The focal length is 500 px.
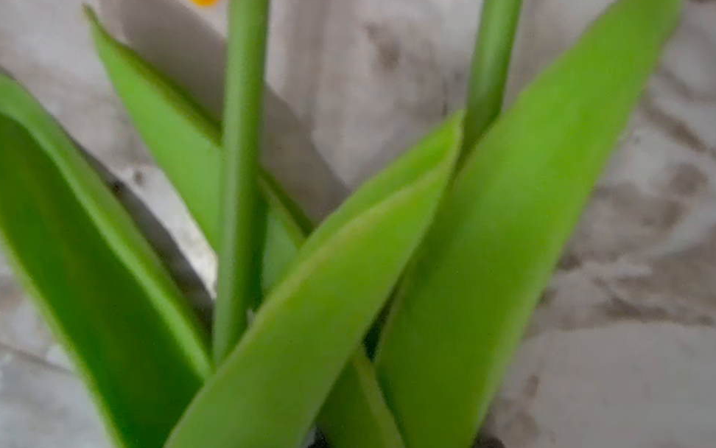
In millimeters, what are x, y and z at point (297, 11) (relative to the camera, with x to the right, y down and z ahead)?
(-8, -29, 71)

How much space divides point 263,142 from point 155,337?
0.036 m

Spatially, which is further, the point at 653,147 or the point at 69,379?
the point at 69,379

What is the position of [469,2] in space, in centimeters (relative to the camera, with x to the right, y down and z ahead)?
(1.6, -3.0, 6.8)

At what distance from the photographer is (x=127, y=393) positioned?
87 millimetres

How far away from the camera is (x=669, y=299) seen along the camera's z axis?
8.2 centimetres

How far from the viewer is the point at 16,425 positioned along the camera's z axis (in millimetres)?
103

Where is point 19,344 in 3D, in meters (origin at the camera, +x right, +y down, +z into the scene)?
(-0.059, 0.019, 0.096)

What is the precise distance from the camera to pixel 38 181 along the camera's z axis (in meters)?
0.081

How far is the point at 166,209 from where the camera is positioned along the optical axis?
0.084 m

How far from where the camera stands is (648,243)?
0.257 ft

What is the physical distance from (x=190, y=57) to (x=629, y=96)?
6.4 centimetres

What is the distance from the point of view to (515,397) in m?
0.091

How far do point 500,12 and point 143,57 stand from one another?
0.172 ft

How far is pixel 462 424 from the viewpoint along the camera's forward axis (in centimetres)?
8.7

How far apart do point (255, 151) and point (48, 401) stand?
0.066 m

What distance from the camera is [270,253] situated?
7.8cm

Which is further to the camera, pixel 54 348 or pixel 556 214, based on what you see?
pixel 54 348

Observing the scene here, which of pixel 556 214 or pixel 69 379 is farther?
pixel 69 379

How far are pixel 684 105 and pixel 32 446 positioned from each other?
12.9cm

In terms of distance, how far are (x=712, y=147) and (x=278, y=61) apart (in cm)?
6.8
